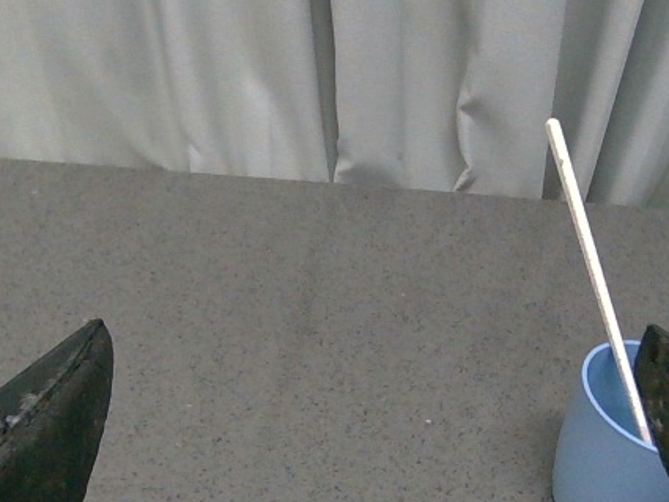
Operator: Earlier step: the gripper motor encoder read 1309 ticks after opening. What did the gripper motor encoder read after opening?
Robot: The gripper motor encoder read 1309 ticks.
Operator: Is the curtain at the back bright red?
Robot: No, it's pale gray.
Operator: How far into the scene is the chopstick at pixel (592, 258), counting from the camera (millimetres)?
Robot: 326 millimetres
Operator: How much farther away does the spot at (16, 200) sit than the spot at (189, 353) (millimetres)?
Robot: 153 millimetres
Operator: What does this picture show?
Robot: A blue cup with a thin, light-colored stick standing in it sits on a speckled gray surface in front of a pale curtain, with dark gripper fingers at the edges.
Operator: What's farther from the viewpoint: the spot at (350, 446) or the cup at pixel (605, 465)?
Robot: the spot at (350, 446)
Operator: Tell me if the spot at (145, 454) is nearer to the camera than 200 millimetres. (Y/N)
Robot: N
